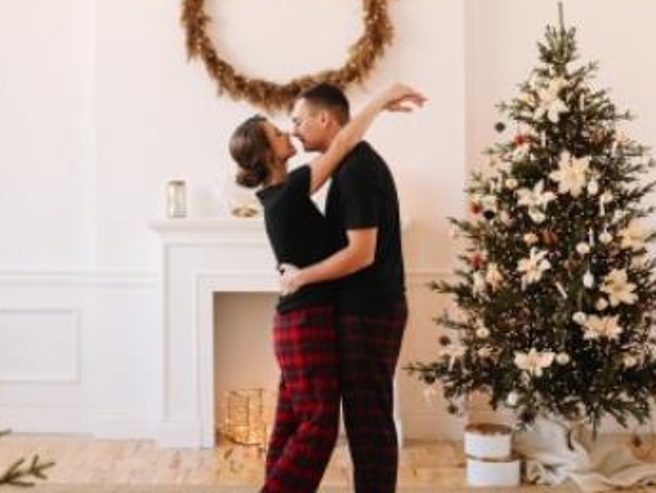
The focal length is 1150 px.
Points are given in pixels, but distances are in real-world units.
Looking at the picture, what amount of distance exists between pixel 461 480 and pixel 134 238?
2.02 meters

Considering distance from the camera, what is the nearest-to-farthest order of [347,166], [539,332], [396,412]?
[347,166]
[539,332]
[396,412]

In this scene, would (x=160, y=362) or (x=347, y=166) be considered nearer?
(x=347, y=166)

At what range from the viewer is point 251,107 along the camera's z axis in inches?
223

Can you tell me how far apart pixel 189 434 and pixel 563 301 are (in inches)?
78.0

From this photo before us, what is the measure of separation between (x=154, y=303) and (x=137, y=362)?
310 millimetres

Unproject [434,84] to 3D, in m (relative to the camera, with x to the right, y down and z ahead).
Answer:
(0.52, -0.79, 5.63)

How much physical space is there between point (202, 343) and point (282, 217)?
2041 mm

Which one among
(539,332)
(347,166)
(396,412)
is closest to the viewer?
(347,166)

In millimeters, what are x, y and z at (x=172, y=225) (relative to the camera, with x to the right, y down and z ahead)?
(-737, -99, 5422)

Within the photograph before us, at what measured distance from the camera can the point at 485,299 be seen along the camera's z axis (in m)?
4.67

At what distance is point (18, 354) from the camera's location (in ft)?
19.1

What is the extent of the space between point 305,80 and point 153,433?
189 centimetres

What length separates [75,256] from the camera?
583cm

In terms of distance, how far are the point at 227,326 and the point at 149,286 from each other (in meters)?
0.44

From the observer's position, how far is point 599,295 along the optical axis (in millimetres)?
4523

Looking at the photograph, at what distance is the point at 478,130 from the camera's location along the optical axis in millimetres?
5747

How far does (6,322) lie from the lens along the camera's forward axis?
5821 mm

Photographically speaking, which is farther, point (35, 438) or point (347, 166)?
point (35, 438)

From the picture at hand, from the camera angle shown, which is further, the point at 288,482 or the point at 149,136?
the point at 149,136

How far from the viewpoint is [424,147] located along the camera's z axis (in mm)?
5616

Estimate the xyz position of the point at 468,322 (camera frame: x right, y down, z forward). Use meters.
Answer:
(0.58, 0.31, 4.77)

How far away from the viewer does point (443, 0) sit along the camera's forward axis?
5.63 metres
